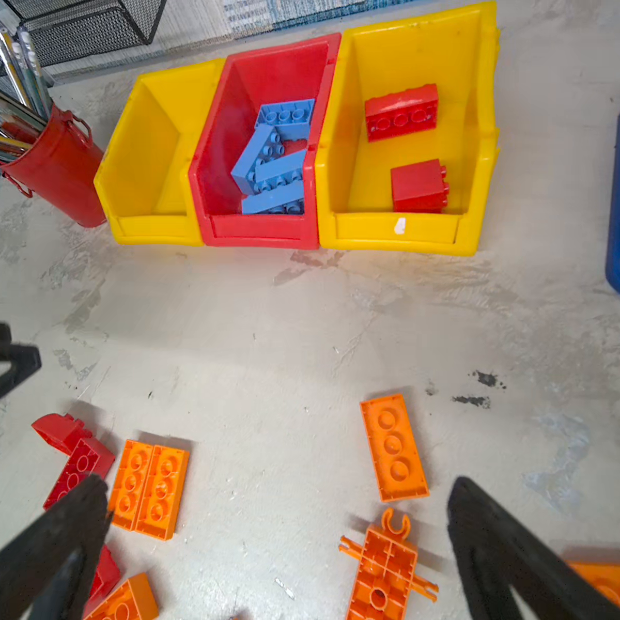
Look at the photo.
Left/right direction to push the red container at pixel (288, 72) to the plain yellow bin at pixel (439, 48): right.
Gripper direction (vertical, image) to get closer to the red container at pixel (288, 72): up.
